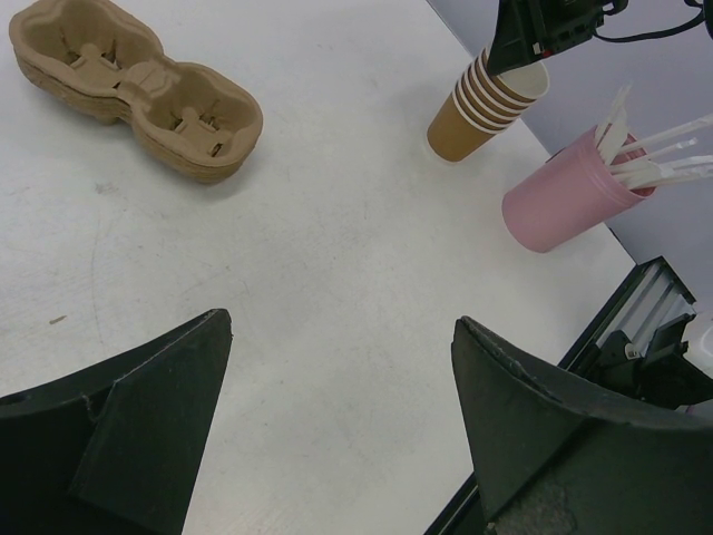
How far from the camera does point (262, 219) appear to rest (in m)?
0.46

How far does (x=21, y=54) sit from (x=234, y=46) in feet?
0.79

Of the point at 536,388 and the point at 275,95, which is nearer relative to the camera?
the point at 536,388

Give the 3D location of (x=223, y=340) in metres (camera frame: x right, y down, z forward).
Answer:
(-0.043, 0.022, 0.143)

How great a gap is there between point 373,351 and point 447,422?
0.11 metres

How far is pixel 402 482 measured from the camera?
1.373 ft

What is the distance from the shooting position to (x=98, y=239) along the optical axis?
39.0 centimetres

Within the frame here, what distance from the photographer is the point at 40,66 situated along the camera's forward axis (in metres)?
0.36

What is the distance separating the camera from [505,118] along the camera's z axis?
0.51 m

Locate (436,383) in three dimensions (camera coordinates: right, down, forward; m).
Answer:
(0.089, 0.120, 0.474)

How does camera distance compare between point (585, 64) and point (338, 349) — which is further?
point (585, 64)

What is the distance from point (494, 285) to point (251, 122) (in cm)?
35.1

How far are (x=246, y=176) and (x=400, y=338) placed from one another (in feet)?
0.79

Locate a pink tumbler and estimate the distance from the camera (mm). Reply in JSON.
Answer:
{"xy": [557, 201], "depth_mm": 544}

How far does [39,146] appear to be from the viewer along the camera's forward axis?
1.306ft

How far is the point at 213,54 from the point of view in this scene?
51.9cm

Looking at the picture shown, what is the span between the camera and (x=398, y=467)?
0.42m

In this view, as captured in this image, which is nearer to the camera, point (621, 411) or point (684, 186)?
point (621, 411)
